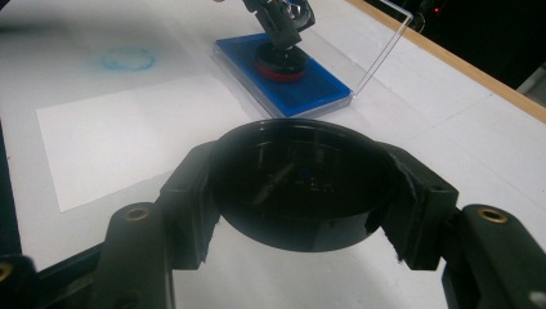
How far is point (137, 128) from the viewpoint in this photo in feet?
0.732

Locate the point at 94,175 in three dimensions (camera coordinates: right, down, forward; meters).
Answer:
(-0.121, 0.015, 0.189)

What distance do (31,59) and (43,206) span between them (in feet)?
0.556

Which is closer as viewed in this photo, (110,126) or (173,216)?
(173,216)

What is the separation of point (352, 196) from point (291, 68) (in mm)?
195

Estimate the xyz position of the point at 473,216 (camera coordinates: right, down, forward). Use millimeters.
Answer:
(47, 15, 65)

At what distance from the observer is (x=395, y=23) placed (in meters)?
0.259

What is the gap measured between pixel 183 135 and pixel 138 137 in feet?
0.111

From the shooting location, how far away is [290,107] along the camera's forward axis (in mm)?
250

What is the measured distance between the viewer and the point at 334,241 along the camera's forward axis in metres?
0.077

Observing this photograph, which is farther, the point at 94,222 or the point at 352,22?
the point at 352,22

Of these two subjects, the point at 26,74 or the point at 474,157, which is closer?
the point at 26,74

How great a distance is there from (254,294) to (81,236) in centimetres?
10.6

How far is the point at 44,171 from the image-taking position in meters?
0.185

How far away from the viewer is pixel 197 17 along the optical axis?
0.365m

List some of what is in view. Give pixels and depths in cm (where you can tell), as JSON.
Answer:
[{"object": "round black cap", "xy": [299, 184]}, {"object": "stamp", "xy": [281, 62], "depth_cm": 26.5}]

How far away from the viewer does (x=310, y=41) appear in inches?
14.74

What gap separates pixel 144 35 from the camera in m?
0.316
